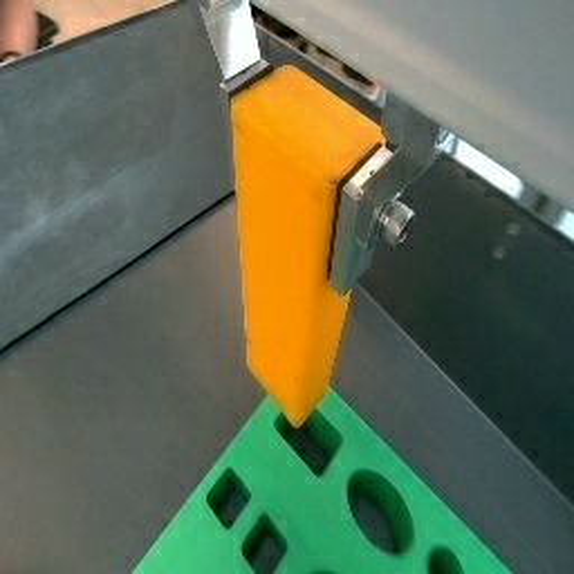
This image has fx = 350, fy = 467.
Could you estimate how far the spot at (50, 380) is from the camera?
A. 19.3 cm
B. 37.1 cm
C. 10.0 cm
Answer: B.
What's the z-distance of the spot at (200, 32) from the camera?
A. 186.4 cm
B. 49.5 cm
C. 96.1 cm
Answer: B.
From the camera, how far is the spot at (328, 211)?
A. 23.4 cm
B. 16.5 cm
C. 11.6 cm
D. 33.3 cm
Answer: C.
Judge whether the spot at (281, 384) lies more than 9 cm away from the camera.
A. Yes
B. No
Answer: A.
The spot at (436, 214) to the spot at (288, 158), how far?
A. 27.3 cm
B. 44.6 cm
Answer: A.
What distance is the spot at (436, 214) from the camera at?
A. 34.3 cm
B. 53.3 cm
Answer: A.
